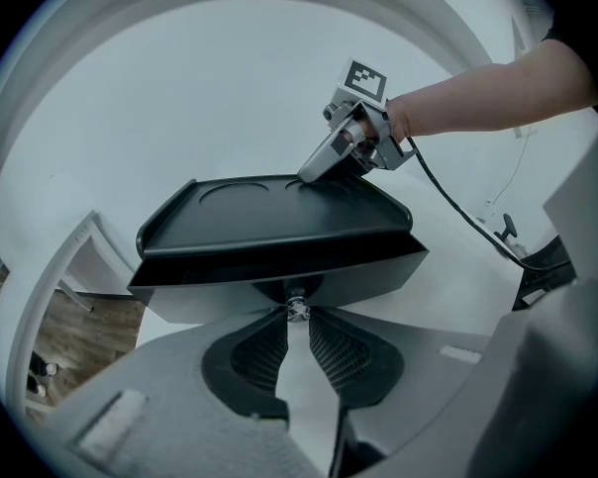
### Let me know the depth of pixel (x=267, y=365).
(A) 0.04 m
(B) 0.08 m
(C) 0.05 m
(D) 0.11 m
(B) 0.08 m

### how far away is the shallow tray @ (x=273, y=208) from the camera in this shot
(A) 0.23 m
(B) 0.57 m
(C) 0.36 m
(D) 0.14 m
(D) 0.14 m

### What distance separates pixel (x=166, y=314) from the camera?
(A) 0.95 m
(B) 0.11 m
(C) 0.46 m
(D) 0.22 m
(B) 0.11 m

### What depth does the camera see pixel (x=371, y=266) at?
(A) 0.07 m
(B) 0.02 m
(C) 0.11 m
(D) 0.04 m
(C) 0.11 m

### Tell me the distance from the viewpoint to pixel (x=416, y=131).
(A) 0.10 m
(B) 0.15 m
(B) 0.15 m

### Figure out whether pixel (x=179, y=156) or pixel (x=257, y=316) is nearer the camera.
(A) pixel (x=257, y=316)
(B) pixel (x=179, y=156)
(A) pixel (x=257, y=316)

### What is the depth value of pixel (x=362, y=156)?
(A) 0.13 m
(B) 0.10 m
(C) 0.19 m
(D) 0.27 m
(C) 0.19 m

